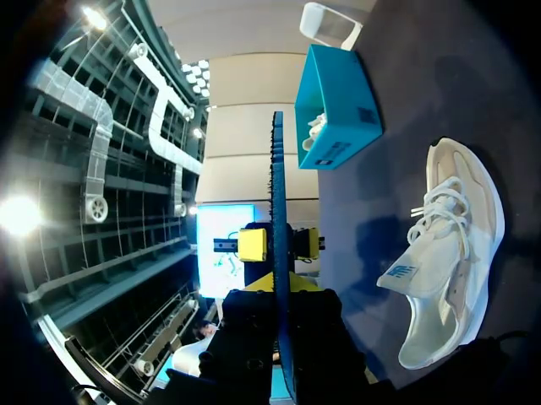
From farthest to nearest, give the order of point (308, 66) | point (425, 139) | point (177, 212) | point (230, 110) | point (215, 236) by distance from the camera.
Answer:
point (177, 212)
point (230, 110)
point (215, 236)
point (308, 66)
point (425, 139)

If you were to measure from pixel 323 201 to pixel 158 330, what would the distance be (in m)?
6.894

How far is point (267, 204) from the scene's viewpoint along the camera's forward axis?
6.392ft

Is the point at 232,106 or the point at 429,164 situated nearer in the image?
the point at 429,164

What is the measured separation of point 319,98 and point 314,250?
0.647 m

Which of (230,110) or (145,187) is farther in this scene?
(145,187)

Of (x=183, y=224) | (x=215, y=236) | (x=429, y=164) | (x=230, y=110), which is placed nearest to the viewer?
(x=429, y=164)

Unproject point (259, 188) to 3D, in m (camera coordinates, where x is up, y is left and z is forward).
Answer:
(0.216, 0.258, 2.005)

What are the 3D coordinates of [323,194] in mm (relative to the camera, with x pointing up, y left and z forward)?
(63, -197, 844)

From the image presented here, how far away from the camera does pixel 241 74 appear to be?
189.2cm

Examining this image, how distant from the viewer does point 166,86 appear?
3.394 metres

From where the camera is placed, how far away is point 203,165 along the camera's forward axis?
209.1 centimetres

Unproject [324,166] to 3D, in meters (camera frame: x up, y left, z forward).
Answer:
(0.151, -0.153, 0.633)

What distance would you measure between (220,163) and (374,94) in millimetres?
2077

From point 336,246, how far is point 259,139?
191.9 cm

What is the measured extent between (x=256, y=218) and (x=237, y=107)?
1618 millimetres

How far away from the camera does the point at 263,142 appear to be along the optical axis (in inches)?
87.07

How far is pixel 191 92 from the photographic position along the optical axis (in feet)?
15.314

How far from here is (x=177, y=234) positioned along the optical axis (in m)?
6.119

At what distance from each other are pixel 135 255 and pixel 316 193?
5.503 meters

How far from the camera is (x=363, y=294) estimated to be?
43.9 cm

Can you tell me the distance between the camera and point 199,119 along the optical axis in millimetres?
5509

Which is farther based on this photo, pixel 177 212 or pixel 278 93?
pixel 177 212
